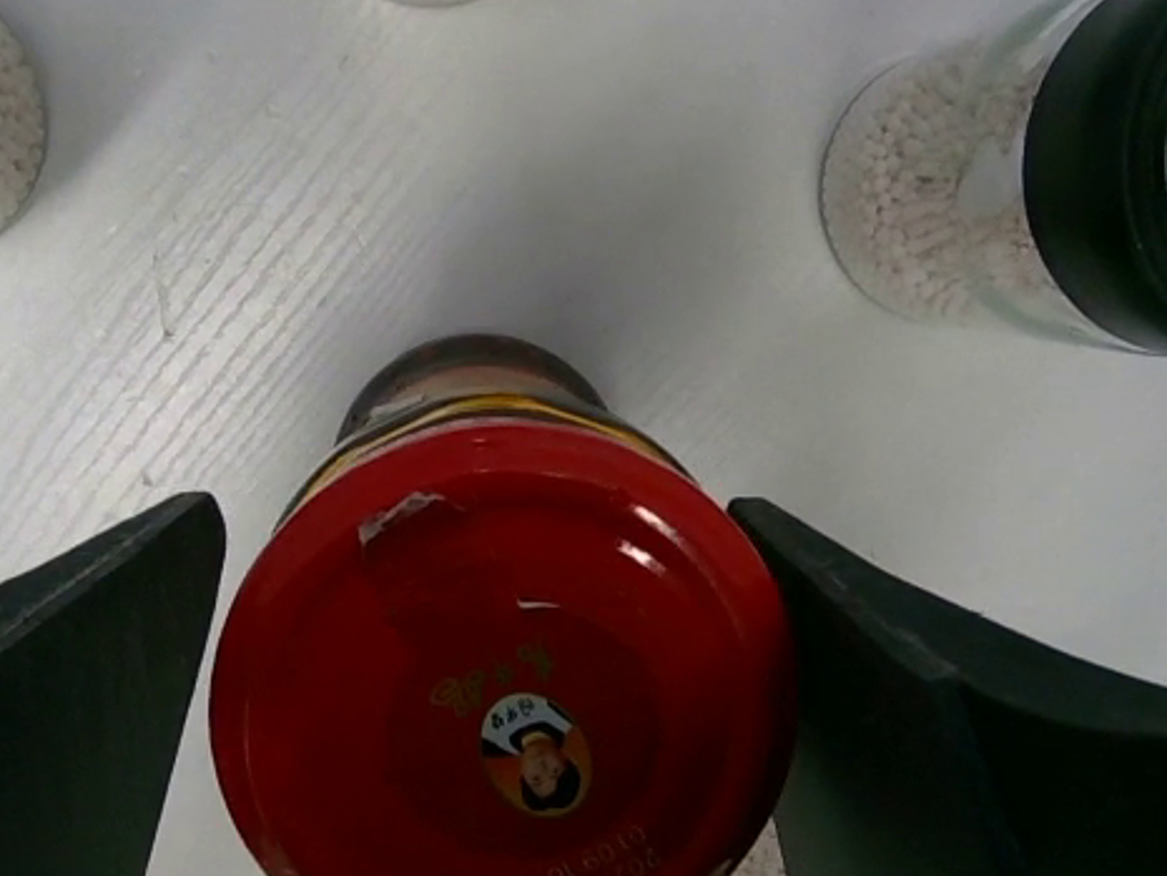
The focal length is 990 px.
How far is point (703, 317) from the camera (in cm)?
23.5
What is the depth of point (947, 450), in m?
0.244
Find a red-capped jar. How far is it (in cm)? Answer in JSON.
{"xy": [503, 686], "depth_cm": 10.4}
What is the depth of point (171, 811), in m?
0.247
